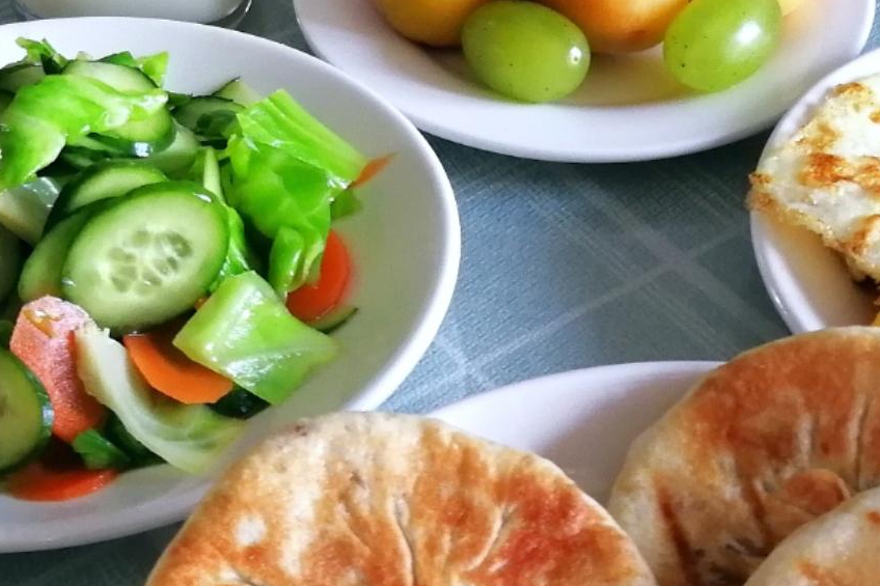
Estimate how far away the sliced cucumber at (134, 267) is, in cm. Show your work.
Edge pixels: (65, 259), (224, 259)
True size ≈ 3.9 cm
Size in the image = 224 − 65 = 159 px
Focal length ≈ 1620 px
Distance from the camera = focal length × true size / size in the image = 1620 × 3.9 / 159 = 39.7 cm
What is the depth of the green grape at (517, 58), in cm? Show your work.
Edge pixels: (461, 51), (590, 51)
True size ≈ 3.8 cm
Size in the image = 590 − 461 = 129 px
Distance from the camera = focal length × true size / size in the image = 1620 × 3.8 / 129 = 47.7 cm
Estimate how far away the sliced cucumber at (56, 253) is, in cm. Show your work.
Edge pixels: (90, 210), (22, 301)
True size ≈ 2.8 cm
Size in the image = √((90 − 22)² + (301 − 210)²) = 114 px
Distance from the camera = focal length × true size / size in the image = 1620 × 2.8 / 114 = 39.8 cm
